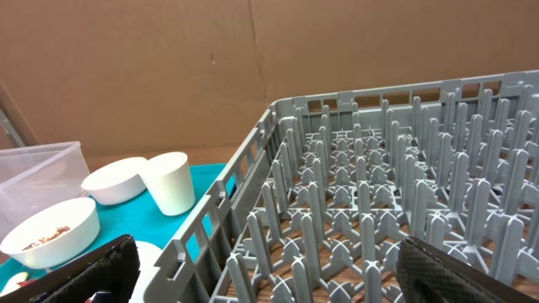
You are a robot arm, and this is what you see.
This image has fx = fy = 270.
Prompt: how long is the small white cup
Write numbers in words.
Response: ten centimetres

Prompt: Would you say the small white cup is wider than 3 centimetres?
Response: yes

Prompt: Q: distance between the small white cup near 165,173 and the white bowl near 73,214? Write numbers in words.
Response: nineteen centimetres

